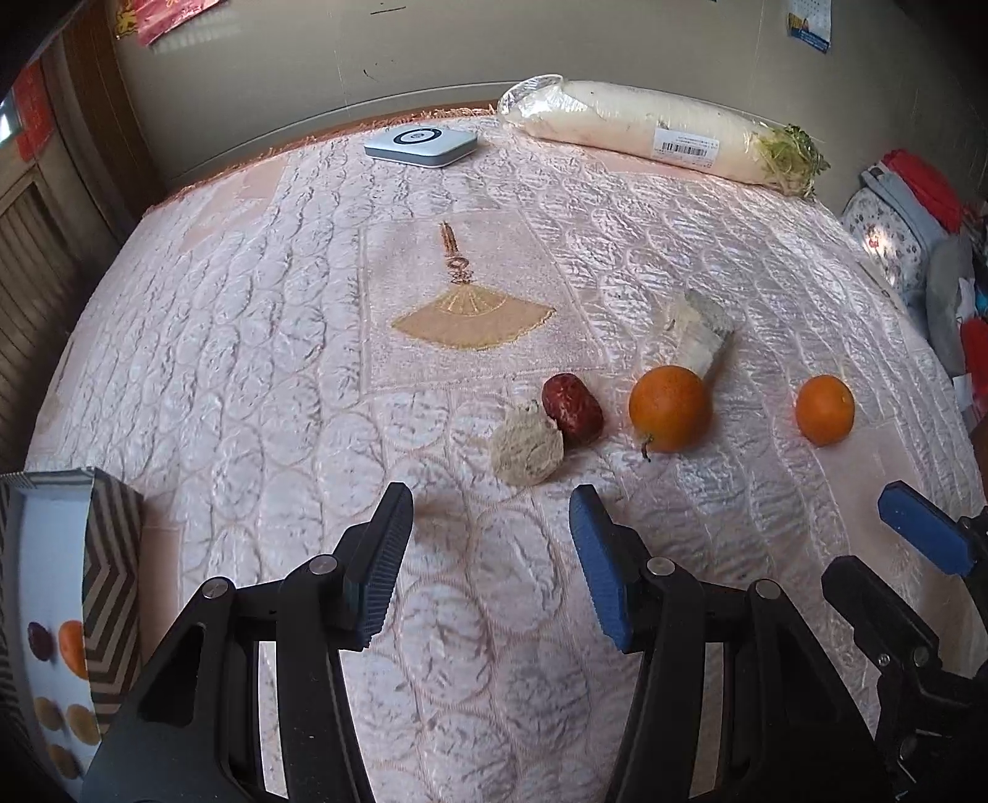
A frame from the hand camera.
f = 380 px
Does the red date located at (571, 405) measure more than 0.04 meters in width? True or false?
false
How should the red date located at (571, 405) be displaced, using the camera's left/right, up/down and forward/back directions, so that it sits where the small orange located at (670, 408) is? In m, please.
0.032 meters to the right, 0.001 meters down and 0.016 meters back
